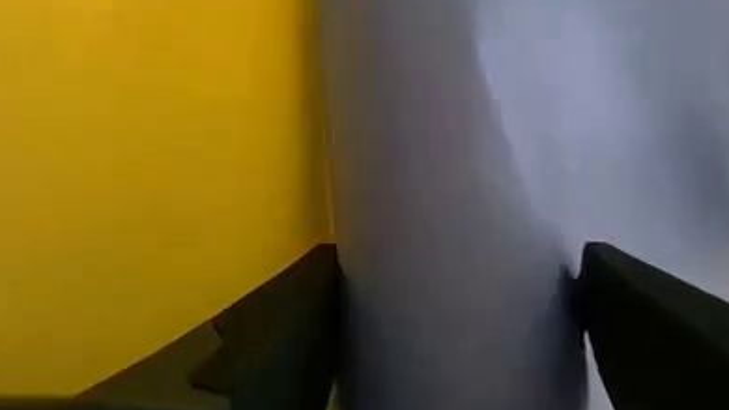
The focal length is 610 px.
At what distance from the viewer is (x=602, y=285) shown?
0.311 feet

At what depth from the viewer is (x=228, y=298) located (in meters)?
0.11

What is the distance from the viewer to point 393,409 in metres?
0.10

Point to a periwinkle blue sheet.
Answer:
(466, 205)

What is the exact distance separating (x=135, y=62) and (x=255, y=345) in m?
0.07

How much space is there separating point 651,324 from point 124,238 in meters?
0.08

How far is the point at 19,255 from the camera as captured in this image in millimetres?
99

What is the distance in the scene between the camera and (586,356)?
110mm

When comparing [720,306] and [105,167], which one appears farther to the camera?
[105,167]

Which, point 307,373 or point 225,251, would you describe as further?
point 225,251

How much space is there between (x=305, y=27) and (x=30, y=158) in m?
0.06

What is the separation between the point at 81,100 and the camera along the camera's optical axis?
10.7cm

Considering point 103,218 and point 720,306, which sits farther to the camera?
point 103,218

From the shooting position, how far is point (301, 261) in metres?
0.10

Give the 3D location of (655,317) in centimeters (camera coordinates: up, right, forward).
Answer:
(-1.5, 3.9, 7.9)

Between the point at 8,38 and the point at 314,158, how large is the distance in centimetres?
5.6

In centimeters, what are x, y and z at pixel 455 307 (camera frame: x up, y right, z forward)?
(-1.7, 1.6, 10.3)

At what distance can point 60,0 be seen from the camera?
0.11m
